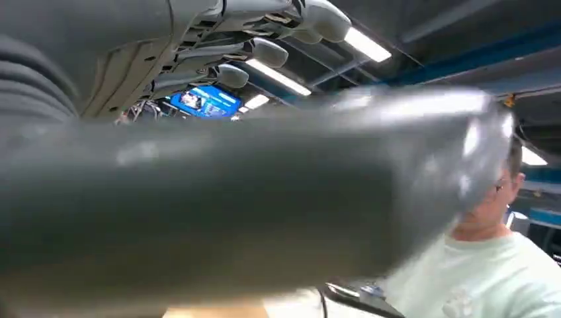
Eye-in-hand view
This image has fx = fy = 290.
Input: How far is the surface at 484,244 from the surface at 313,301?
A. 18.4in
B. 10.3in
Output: A. 18.4in
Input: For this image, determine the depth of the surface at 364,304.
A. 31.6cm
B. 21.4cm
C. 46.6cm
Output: C. 46.6cm
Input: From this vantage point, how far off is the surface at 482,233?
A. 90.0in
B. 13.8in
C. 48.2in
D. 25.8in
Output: D. 25.8in
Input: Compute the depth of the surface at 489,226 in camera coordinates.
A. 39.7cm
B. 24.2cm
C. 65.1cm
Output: C. 65.1cm
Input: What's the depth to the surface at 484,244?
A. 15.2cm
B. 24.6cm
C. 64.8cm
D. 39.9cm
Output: C. 64.8cm
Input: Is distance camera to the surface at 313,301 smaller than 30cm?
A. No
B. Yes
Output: A. No
